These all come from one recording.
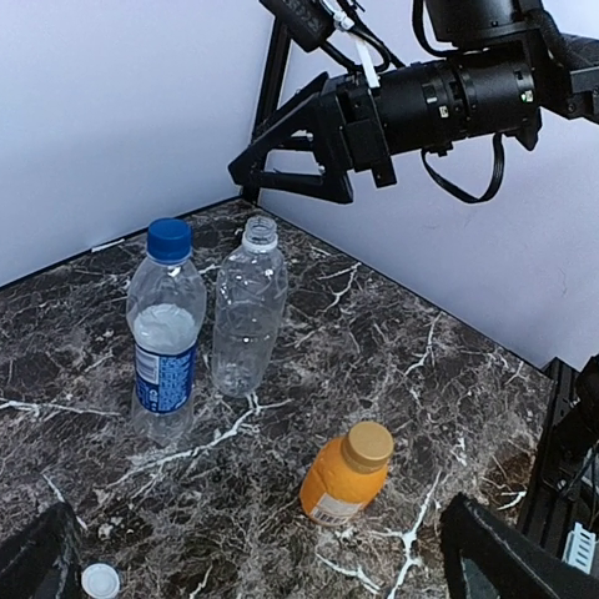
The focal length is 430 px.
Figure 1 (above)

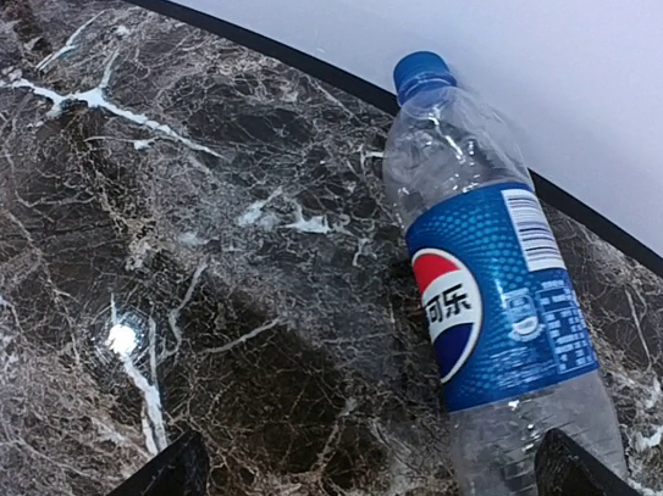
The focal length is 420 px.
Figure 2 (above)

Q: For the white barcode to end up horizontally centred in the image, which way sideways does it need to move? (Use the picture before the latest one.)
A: Right
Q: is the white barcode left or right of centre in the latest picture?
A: Right
